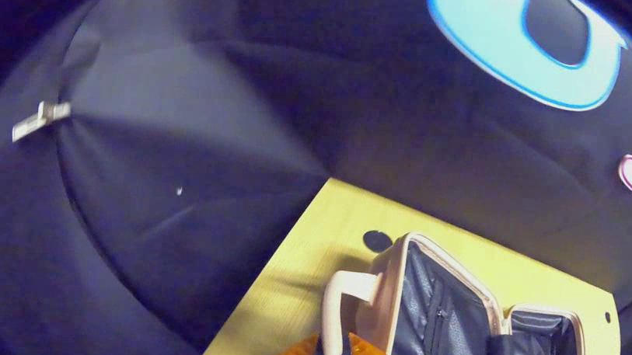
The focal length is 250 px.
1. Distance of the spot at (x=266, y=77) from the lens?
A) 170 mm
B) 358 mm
B)
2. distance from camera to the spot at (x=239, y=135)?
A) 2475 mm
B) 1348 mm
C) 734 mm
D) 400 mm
D)
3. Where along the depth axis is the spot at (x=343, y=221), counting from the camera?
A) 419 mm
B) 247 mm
A)
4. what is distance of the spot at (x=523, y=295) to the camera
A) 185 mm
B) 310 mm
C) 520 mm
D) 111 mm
B)
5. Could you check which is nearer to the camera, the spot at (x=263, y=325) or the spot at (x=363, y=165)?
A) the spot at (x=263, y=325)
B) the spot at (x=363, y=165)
A)
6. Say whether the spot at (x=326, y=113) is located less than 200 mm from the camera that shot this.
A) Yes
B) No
B)
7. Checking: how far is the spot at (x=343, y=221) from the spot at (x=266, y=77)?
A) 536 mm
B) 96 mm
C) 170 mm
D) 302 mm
D)
